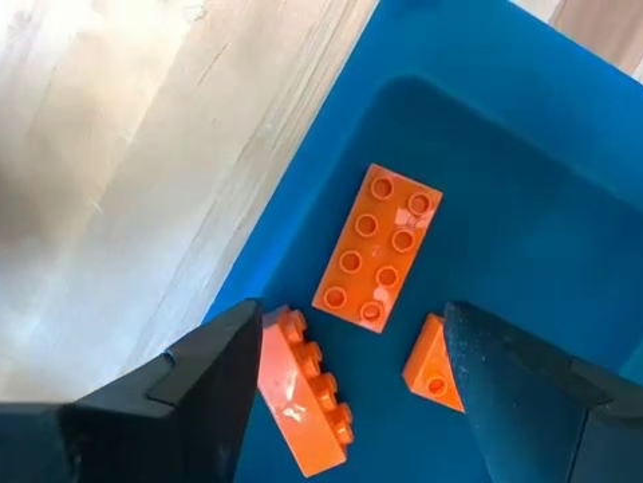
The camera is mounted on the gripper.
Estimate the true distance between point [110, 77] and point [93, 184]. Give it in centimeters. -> About 4.9 cm.
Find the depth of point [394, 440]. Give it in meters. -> Depth: 0.209 m.
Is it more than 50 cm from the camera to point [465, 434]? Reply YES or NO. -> NO
